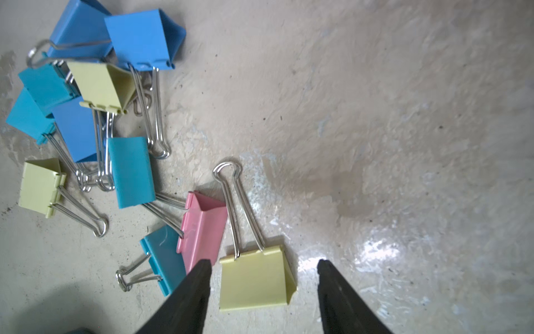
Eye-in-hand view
Question: If I wanted my jaws lined up with the yellow clip located at (254, 283), how far would I slide sideways?
Answer: Just about 0.8 cm to the left.

Question: With respect to the gripper, is the pink clip located at (202, 228) located on the left or on the right?
Answer: Confirmed: left.

Question: How far left/right must the TCP travel to sit in line with the teal clip located at (166, 260)?
Answer: Maybe 7.9 cm to the left.

Question: In the gripper's own coordinates, how far up or down is the yellow clip located at (254, 283) from its approach axis?
Answer: You need 4.0 cm down.

